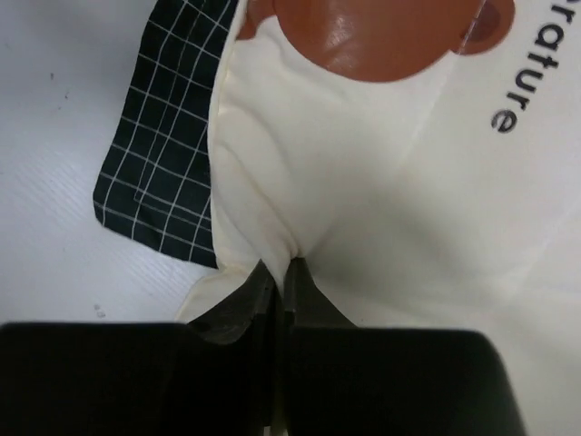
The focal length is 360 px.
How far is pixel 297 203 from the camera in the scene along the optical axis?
0.162 metres

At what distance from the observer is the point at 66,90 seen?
0.178 m

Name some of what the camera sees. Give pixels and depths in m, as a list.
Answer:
- pillow (362, 182): 0.161 m

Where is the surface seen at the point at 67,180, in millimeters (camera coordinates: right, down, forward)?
(-122, -18, 186)

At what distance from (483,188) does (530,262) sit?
0.137 feet

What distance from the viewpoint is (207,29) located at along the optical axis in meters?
0.167

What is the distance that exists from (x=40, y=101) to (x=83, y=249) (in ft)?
0.259

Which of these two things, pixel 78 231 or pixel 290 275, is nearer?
pixel 290 275

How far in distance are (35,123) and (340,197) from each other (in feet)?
0.521

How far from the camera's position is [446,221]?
6.35 inches

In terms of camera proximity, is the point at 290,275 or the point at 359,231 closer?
the point at 290,275

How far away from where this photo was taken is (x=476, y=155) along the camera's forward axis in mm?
159

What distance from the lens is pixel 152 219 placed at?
19.1 centimetres

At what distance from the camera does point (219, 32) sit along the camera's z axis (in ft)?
0.545

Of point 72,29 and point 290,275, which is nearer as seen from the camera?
point 290,275

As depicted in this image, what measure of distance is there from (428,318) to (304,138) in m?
0.105

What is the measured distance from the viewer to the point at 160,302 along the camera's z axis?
203 millimetres

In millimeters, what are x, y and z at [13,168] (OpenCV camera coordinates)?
(-148, -24, 182)
